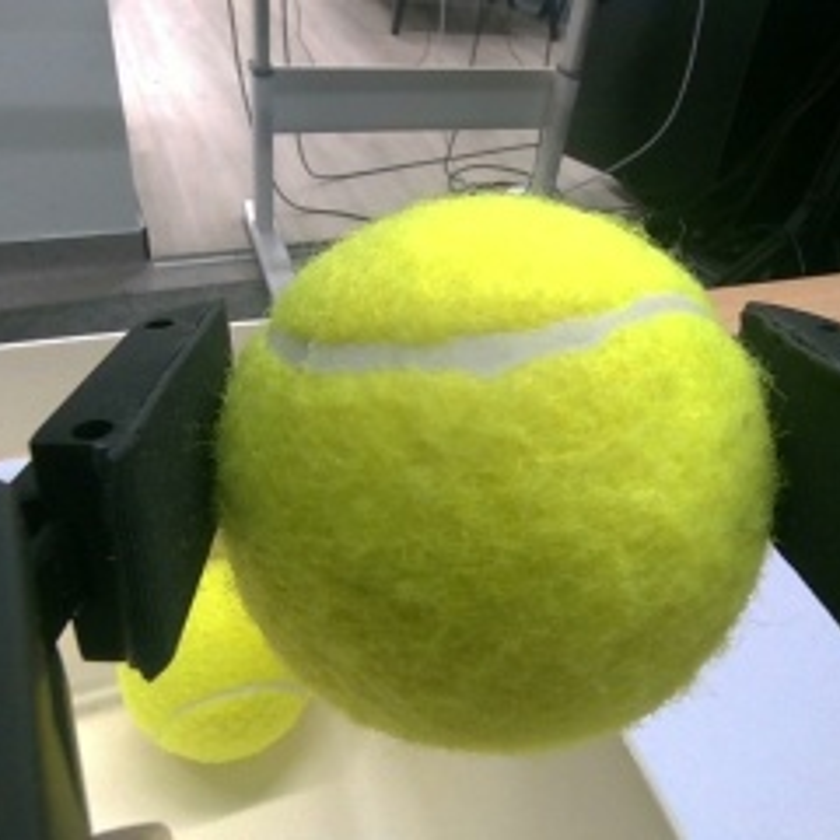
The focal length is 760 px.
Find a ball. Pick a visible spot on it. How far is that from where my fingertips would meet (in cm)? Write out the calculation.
Where the fingertips would meet: at (466, 387), depth: about 10.8 cm
Ball: at (498, 474), depth: about 5.8 cm
Ahead = object depth - fingertip depth = 5.8 - 10.8 = -5.0 cm
Right of the fingertips: about 0.0 cm
Down from the fingertips: about 0.9 cm
Distance = sqrt(ahead^2 + right^2 + down^2) = sqrt((-5.0)^2 + 0.0^2 + 0.9^2) = 5.1 cm
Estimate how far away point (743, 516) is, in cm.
6.7
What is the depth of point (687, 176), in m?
1.906
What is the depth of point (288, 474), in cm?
6.5
